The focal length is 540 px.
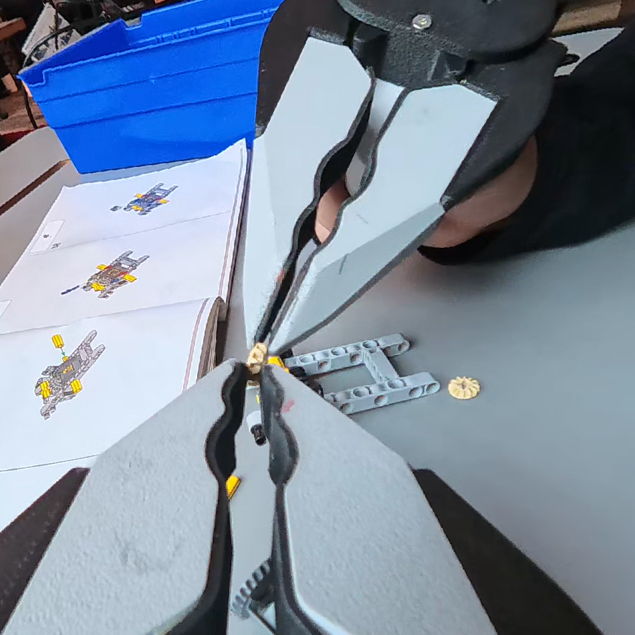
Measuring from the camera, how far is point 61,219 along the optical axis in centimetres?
49.6

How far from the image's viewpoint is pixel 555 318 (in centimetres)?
27.8

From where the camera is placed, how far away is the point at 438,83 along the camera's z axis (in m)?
0.198

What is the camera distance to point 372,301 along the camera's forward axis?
1.031 feet

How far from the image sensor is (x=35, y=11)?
4.214 metres

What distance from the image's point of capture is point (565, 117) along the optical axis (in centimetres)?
30.9
